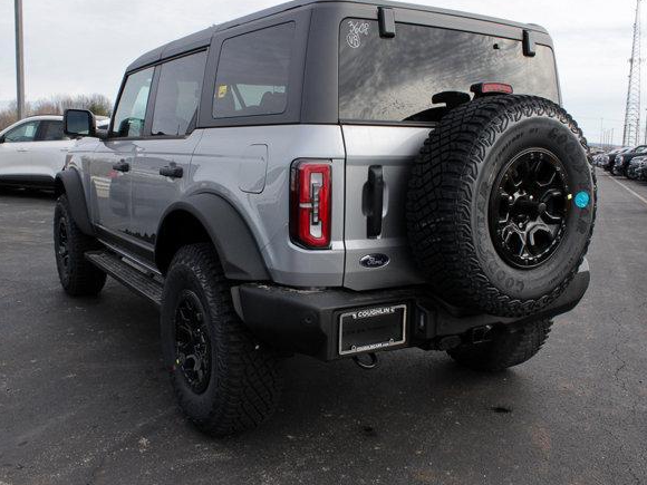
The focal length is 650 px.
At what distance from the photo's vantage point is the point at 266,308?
265cm

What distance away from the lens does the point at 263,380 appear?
9.47ft

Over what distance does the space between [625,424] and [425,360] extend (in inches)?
48.7

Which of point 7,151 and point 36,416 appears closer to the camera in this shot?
point 36,416

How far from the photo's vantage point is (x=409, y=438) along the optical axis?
10.2ft

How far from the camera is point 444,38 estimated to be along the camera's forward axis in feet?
9.97

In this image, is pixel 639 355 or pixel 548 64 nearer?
pixel 548 64

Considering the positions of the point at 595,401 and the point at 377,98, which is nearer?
the point at 377,98

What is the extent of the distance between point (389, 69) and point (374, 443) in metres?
1.71

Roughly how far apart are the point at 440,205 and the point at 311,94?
0.68 metres

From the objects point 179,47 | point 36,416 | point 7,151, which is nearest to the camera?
point 36,416

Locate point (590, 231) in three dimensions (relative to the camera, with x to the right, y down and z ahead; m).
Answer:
(1.20, -0.05, 2.93)

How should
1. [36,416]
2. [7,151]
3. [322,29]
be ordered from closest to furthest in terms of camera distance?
[322,29], [36,416], [7,151]

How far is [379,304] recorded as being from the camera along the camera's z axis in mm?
2652

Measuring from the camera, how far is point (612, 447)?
3.04 meters

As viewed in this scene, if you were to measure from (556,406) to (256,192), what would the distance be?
2021 millimetres

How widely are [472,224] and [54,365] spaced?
281 cm

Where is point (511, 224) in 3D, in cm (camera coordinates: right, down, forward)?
(77, -7, 267)

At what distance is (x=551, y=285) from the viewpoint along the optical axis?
9.12 ft

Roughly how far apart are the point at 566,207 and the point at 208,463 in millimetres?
1900

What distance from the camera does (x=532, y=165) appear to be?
2.68 m

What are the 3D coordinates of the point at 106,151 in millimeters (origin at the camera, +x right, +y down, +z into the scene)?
(-1589, -670, 4745)

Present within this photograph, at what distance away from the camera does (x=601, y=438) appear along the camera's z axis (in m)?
3.13
